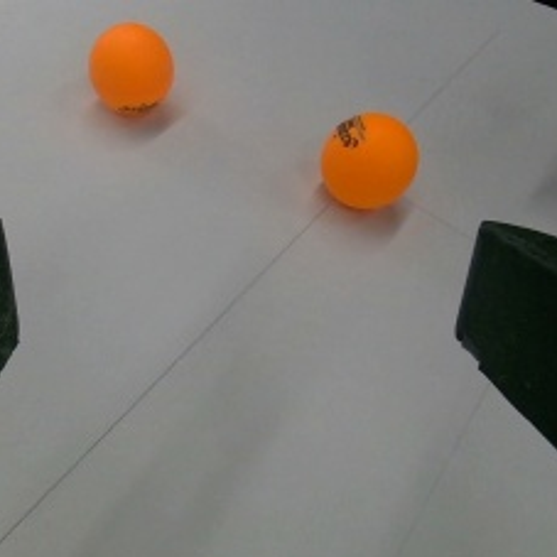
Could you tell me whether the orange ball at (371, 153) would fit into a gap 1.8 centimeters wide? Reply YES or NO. NO
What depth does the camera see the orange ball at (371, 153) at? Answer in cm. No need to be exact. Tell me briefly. The orange ball at (371, 153) has a depth from the camera of 21 centimeters.
